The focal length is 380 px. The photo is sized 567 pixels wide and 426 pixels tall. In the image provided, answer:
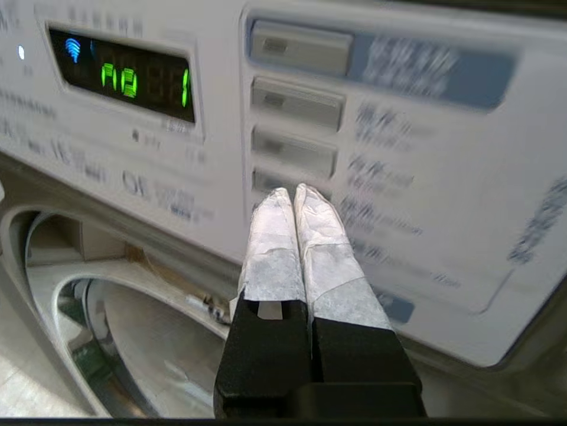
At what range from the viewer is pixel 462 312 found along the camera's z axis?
130mm

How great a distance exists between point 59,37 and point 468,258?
166mm

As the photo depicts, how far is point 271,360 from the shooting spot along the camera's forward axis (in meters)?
0.07

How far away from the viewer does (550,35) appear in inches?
3.09

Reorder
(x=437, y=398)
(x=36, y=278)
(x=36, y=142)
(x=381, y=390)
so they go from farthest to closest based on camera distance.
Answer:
(x=36, y=278)
(x=36, y=142)
(x=437, y=398)
(x=381, y=390)

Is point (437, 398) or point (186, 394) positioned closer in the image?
point (437, 398)

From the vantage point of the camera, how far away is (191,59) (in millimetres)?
119

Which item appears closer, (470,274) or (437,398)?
(470,274)

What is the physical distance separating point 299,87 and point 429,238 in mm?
60

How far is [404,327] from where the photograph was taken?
14.6 centimetres

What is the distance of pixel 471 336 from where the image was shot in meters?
0.13

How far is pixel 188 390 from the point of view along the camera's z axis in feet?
1.25

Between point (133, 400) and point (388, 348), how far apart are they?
58.2cm

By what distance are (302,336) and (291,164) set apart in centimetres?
6.4

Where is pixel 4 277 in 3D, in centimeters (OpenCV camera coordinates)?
(-43.6, 10.1, 56.7)

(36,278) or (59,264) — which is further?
(36,278)

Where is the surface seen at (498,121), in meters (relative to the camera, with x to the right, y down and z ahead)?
(0.050, -0.021, 0.091)

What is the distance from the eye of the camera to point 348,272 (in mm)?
89

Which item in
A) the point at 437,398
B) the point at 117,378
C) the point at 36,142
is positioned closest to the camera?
the point at 437,398

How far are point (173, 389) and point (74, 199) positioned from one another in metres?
0.26

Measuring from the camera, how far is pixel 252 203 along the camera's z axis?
144 mm

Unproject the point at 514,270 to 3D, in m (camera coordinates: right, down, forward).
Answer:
(0.066, 0.017, 0.113)

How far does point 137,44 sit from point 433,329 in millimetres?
144
